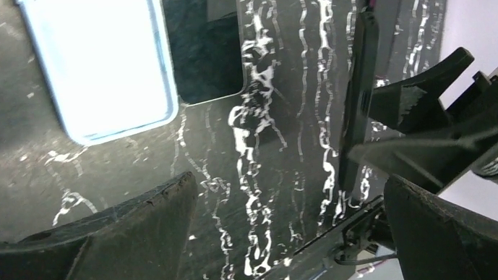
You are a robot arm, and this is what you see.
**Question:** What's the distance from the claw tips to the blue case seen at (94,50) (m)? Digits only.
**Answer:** 0.160

